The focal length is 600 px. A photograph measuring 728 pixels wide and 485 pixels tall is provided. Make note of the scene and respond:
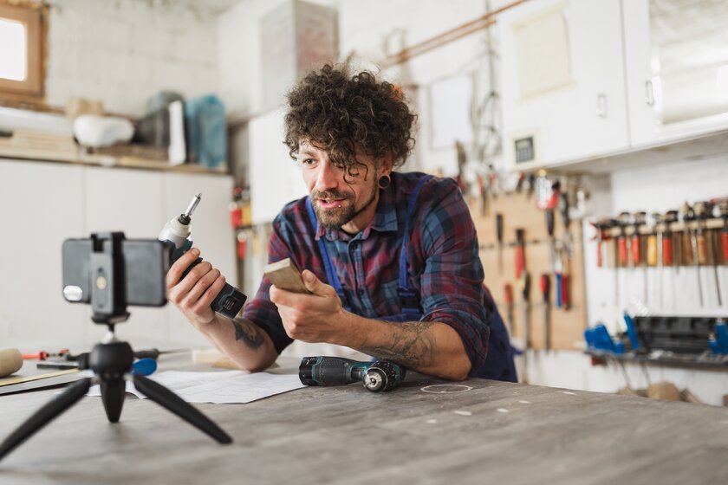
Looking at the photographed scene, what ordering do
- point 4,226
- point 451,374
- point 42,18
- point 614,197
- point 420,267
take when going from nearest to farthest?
point 451,374 → point 420,267 → point 614,197 → point 4,226 → point 42,18

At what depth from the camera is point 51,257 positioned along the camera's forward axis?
363 centimetres

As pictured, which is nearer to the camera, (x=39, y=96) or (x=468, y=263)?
(x=468, y=263)

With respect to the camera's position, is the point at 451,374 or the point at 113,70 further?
the point at 113,70

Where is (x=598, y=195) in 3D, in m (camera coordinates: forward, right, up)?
(2.61, 1.02, 0.21)

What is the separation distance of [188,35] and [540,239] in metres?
3.46

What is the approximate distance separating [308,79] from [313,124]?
0.21 m

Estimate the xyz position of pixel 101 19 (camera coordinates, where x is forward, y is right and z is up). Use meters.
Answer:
(4.39, -1.92, 1.63)

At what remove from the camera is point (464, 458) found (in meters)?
0.74

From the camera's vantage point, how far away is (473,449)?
77 centimetres

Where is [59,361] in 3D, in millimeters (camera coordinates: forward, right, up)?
(1753, -889, -348)

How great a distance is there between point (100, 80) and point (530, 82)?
10.7 feet

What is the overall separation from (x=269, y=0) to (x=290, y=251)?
3.42 m

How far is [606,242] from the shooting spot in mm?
2535

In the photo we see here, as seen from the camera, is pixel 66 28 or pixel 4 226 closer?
pixel 4 226

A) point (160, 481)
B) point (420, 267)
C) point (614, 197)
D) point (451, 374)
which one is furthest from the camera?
point (614, 197)

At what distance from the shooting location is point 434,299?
1.41 meters

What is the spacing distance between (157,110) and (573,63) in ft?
9.90

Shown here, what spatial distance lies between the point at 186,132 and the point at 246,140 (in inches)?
21.2

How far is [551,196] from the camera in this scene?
2.69 metres

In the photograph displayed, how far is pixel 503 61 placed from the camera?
8.39 feet

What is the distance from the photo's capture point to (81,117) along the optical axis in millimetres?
3803

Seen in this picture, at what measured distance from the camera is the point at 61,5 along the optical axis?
420 centimetres
